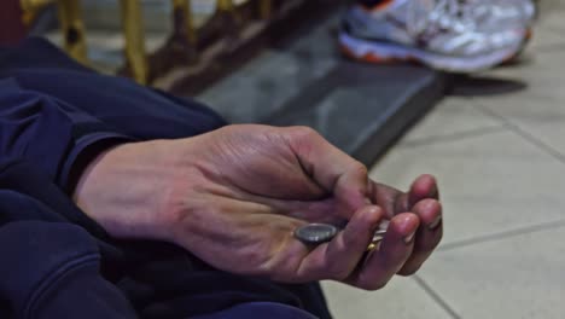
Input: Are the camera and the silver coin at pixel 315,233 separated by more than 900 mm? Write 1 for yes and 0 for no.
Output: 0
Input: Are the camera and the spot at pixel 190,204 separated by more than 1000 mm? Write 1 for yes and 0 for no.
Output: 0
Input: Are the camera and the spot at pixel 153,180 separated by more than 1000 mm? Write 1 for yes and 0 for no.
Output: 0
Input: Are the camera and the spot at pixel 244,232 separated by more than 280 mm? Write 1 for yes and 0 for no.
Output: 1
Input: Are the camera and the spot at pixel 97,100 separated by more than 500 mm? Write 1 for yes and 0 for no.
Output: 1
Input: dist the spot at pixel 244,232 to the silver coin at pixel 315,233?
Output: Somewhere around 38 mm.
